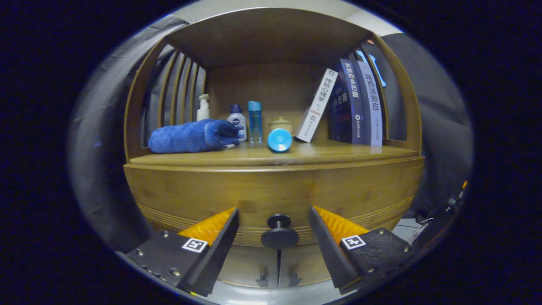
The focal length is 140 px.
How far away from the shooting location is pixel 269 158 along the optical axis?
150mm

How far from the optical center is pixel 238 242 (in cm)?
15.1

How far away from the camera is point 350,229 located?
88 mm

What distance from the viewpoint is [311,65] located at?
0.432 metres

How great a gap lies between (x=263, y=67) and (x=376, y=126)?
46.8cm

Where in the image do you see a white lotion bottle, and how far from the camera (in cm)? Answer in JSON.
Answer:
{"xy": [238, 121], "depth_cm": 40.8}

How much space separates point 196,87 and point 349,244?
0.582m

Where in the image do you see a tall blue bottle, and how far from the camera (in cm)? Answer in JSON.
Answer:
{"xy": [254, 120], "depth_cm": 39.8}

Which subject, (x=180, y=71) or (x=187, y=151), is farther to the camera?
(x=180, y=71)

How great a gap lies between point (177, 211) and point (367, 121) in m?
0.409

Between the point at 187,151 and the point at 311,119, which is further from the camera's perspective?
the point at 311,119

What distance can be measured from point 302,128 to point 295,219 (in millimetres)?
249

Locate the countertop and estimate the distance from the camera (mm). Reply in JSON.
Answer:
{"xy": [271, 156], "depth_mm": 159}

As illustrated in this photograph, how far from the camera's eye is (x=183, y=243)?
0.058 m

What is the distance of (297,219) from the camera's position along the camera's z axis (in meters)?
0.149

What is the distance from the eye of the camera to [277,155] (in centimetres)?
16.1

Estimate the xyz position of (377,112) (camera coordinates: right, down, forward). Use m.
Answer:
(0.233, -0.117, 0.232)

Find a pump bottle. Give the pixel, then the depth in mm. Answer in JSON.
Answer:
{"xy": [203, 107], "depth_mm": 368}

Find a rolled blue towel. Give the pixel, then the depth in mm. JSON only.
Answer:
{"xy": [192, 135], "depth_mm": 194}

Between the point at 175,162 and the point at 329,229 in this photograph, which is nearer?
the point at 329,229

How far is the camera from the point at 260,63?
427mm

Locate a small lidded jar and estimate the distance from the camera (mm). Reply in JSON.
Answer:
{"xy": [280, 123], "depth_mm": 376}

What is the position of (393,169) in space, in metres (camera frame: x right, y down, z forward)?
(0.169, 0.019, 0.143)
